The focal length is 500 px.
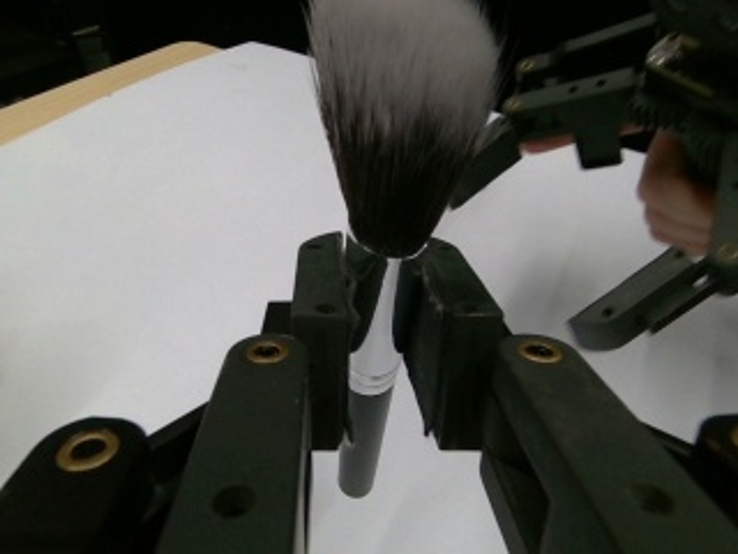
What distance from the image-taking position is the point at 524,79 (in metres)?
0.231

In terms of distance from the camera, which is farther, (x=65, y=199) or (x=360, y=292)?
(x=65, y=199)

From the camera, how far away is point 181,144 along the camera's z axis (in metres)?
0.379

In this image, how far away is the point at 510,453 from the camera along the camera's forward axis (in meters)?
0.076

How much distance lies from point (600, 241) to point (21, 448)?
34.7cm

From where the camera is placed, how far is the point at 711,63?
0.595ft

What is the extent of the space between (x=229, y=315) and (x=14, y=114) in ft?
1.107

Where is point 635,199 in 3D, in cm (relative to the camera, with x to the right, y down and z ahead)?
(20.0, -5.8, 38.7)

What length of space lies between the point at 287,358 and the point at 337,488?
151 mm

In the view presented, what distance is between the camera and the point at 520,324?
0.281 m

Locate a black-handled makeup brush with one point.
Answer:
(395,139)

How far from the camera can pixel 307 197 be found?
1.135ft

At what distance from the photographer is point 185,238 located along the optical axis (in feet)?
0.990

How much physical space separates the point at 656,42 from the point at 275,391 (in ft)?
0.701

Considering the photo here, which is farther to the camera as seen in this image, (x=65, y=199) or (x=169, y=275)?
(x=65, y=199)

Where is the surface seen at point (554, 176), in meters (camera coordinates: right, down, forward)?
(0.144, -0.078, 0.399)

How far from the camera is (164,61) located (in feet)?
1.748

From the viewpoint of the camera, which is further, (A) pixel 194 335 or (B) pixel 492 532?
(A) pixel 194 335
